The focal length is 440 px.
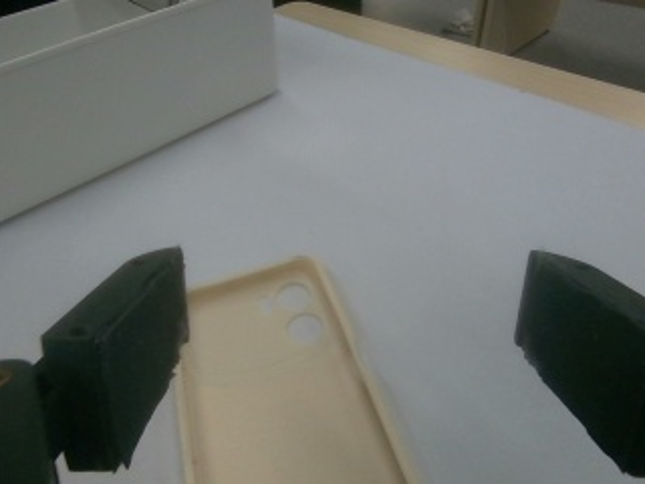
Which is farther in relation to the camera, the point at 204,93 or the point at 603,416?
the point at 204,93

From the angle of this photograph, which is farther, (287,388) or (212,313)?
(212,313)

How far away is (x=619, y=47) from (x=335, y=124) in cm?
198.3

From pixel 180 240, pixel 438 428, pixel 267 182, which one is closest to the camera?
pixel 438 428

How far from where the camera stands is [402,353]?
0.655ft

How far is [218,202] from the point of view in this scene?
11.19 inches

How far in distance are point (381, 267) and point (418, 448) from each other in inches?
3.67

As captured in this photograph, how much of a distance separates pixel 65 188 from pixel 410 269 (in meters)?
0.24

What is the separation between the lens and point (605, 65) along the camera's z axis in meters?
1.69

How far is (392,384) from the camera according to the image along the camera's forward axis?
190 millimetres

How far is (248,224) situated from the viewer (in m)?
0.27

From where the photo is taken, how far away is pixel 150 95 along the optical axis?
0.30 meters

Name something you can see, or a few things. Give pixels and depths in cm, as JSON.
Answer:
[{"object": "white bin", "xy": [75, 99], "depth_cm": 27.2}, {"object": "beige phone case", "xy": [289, 394], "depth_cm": 18.8}]

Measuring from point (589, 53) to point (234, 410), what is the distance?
2.09 meters

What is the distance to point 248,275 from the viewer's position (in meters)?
0.23

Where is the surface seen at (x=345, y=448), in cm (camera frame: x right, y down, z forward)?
(0.9, 8.1, 17.1)

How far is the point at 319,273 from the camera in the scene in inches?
9.06

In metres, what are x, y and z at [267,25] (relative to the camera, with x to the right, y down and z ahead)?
(-0.043, -0.168, 0.337)
